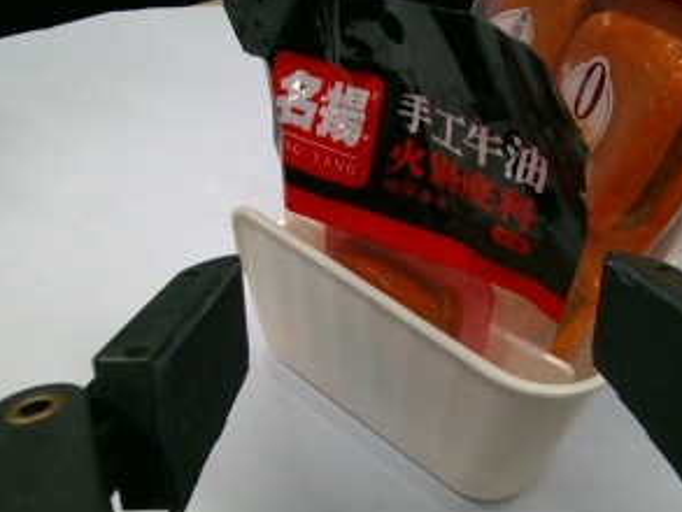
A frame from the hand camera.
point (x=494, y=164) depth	12.2 cm
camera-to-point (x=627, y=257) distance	9.0 cm
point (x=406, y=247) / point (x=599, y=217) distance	6.3 cm
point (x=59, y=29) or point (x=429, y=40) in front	point (x=429, y=40)
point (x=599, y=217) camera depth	15.5 cm
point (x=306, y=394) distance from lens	22.1 cm
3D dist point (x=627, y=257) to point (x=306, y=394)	16.0 cm
